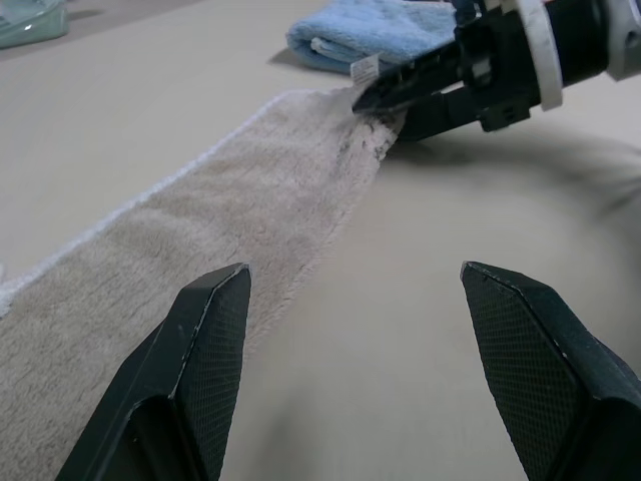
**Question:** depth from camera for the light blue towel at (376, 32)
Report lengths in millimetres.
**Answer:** 365

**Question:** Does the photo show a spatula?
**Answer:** no

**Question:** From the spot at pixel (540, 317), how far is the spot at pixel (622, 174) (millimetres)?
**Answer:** 253

